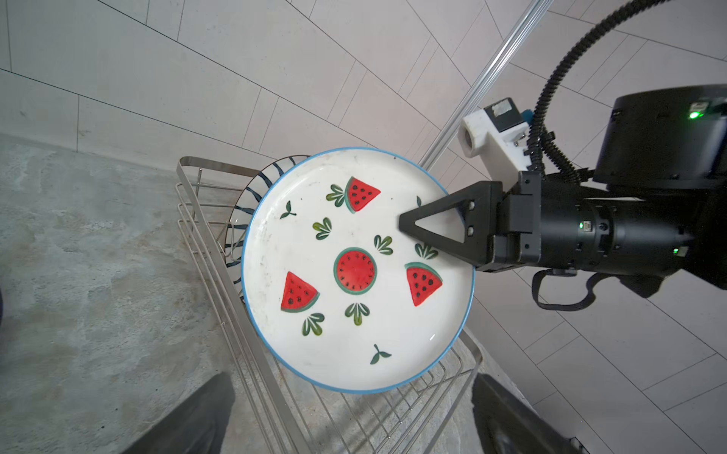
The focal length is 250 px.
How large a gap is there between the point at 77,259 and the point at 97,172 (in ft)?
0.563

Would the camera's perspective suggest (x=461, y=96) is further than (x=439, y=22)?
Yes

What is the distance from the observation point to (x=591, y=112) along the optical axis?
59.3 cm

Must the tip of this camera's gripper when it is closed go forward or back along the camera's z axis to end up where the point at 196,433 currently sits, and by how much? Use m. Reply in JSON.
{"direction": "back", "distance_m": 0.025}

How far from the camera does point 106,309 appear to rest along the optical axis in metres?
0.261

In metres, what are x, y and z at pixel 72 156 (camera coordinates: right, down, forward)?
(-0.413, -0.121, 0.377)

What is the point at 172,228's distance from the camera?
380mm

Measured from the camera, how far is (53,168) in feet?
1.128

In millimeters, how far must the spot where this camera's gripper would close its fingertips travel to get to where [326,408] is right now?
261

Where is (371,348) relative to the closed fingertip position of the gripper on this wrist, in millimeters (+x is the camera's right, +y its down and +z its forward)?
(18, 31, 116)

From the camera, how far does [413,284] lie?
231 mm

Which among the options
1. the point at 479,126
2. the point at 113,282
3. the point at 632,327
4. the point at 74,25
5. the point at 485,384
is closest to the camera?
the point at 485,384

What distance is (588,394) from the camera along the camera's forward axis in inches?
22.25

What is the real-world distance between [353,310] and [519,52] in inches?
33.94

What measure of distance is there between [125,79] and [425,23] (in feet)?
1.895

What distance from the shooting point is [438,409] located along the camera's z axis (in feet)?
1.351

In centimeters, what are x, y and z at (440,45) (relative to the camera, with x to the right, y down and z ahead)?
(21.9, -44.7, 61.5)

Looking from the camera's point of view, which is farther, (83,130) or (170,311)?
(83,130)

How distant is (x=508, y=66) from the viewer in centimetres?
71.8

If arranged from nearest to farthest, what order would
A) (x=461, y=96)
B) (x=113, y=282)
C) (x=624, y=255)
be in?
(x=624, y=255), (x=113, y=282), (x=461, y=96)

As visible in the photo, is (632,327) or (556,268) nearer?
(556,268)

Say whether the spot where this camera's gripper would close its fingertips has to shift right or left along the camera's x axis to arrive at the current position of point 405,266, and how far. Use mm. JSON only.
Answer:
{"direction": "right", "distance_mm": 51}

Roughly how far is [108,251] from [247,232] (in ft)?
0.700

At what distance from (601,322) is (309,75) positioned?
2.625ft

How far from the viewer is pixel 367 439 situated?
0.309 m

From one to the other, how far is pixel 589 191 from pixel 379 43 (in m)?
0.508

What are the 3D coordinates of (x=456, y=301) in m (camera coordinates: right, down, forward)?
(0.093, 0.049, 0.222)
